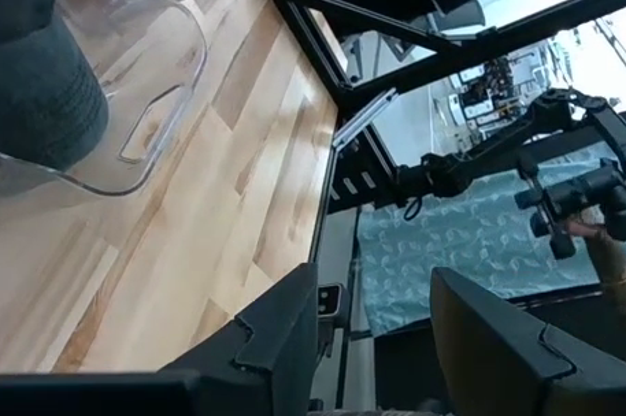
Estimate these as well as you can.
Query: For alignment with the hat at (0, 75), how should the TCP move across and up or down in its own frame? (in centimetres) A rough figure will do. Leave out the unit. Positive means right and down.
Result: -19, -4
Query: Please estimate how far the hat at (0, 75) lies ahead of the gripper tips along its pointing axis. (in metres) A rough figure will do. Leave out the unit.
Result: 0.14
